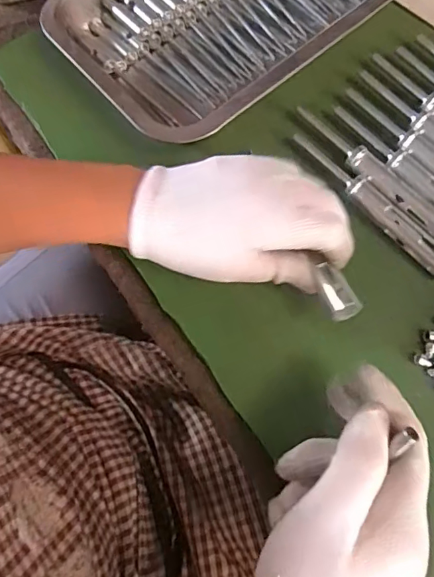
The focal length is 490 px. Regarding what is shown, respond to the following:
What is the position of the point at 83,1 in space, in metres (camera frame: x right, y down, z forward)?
(-0.108, -0.234, 0.384)

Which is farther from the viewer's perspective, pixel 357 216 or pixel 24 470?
pixel 357 216

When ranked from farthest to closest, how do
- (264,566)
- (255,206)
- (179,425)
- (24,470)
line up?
(179,425), (24,470), (255,206), (264,566)

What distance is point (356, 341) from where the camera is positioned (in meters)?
0.31

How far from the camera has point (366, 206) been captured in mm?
327

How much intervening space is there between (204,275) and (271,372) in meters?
0.07

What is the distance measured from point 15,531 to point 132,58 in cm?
33.4

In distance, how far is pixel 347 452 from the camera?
0.740ft

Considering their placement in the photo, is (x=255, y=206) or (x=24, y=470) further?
(x=24, y=470)

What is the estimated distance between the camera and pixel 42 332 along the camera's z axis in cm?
41.9

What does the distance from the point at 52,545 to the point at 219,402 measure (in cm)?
11.6

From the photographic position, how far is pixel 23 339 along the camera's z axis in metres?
0.42

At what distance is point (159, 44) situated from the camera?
1.274 feet

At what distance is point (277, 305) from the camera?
1.054 feet

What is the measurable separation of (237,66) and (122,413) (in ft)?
1.02

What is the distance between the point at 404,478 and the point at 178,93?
0.31 metres

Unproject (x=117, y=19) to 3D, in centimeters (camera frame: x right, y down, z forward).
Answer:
(-8.1, -22.1, 38.6)

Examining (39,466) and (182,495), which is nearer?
(39,466)

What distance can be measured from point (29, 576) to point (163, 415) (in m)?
0.20

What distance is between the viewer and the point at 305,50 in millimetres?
339

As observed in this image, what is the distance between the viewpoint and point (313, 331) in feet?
1.03

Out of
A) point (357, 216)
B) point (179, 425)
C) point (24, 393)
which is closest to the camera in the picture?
point (357, 216)

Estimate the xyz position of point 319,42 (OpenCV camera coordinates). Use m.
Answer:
(0.076, -0.184, 0.345)
